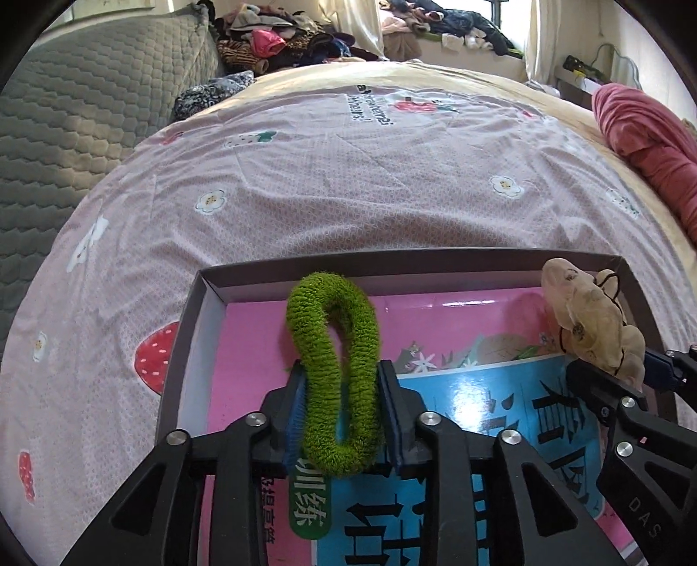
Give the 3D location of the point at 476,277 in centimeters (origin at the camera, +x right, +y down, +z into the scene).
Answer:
(7.9, -1.3, 14.6)

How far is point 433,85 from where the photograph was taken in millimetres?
505

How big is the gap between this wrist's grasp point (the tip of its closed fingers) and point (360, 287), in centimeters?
4.6

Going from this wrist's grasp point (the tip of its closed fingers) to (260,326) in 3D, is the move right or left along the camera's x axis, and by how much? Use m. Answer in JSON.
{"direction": "left", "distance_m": 0.047}

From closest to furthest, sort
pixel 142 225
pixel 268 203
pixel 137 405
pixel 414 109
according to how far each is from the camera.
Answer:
1. pixel 137 405
2. pixel 268 203
3. pixel 142 225
4. pixel 414 109

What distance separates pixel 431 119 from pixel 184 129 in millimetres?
469

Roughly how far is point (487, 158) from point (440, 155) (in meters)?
0.056

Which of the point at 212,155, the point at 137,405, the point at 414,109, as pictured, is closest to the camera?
the point at 137,405

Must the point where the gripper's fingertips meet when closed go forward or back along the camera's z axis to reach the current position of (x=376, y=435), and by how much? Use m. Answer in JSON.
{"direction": "back", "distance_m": 0.033}

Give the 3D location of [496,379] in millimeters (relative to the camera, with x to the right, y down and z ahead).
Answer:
(80, 42, 121)

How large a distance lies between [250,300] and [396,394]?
103 mm

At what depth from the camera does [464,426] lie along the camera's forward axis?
0.111m

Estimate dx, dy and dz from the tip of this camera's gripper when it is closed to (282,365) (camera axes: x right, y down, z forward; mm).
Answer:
(-32, 1, 5)

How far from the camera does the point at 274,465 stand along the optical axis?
0.062 metres

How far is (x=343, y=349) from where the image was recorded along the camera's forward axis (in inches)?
4.91

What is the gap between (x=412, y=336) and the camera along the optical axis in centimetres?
13.9

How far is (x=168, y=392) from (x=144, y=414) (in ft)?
0.173

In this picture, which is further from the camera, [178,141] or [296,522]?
[178,141]

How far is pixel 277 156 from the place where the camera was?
0.823ft

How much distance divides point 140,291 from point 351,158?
0.224m

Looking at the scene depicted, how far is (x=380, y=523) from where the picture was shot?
90 mm

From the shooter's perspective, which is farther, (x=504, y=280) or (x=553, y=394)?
(x=504, y=280)

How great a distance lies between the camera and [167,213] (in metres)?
0.224

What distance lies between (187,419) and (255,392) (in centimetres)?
4.1

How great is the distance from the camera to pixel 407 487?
9.9cm

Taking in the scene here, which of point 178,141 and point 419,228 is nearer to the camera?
point 419,228

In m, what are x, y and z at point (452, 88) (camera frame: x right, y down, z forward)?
(0.283, -0.551, 0.502)
